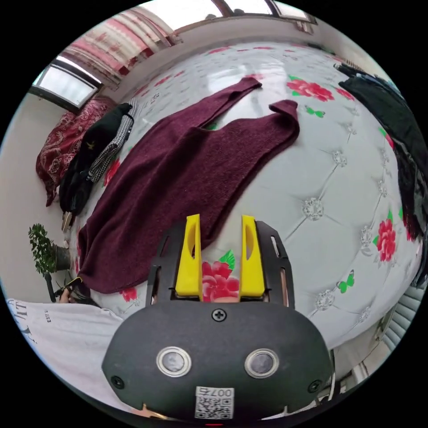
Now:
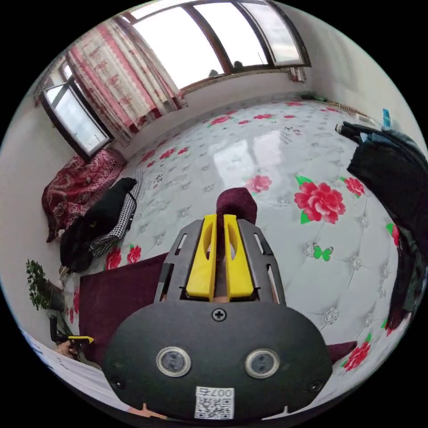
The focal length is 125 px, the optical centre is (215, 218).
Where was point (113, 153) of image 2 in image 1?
[103, 99]
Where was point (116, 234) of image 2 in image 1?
[115, 142]
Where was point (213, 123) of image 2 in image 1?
[211, 52]
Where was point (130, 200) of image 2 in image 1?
[127, 118]
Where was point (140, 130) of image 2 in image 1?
[131, 71]
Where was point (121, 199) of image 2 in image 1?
[118, 117]
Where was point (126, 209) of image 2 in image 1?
[124, 125]
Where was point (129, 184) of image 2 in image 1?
[126, 107]
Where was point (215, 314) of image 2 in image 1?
on the gripper
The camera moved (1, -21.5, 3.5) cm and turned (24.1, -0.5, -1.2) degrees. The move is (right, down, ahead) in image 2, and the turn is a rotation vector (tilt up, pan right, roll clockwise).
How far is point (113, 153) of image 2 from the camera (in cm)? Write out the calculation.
Same point in image 1: (103, 99)
Lens distortion: too large to triangulate
Depth by eye ≈ 120.5 cm
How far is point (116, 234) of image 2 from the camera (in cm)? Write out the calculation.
Same point in image 1: (115, 142)
Lens distortion: too large to triangulate
Depth by eye ≈ 43.2 cm
